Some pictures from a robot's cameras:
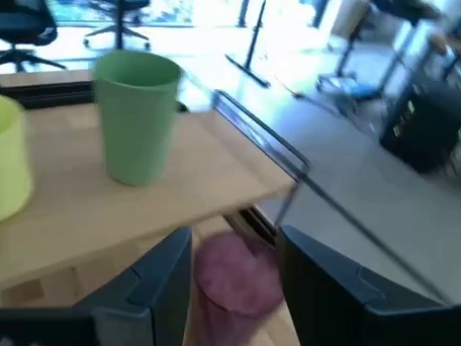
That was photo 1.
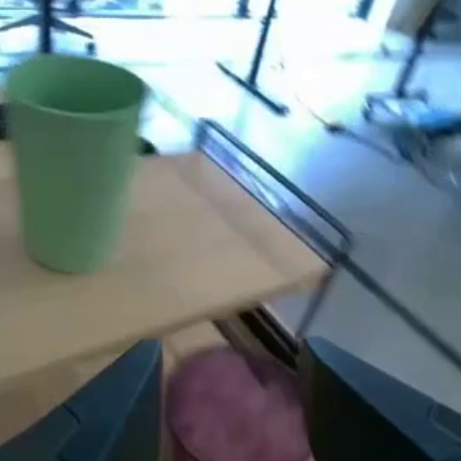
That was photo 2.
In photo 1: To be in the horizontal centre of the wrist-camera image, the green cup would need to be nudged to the right.
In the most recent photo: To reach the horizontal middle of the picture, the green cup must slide right.
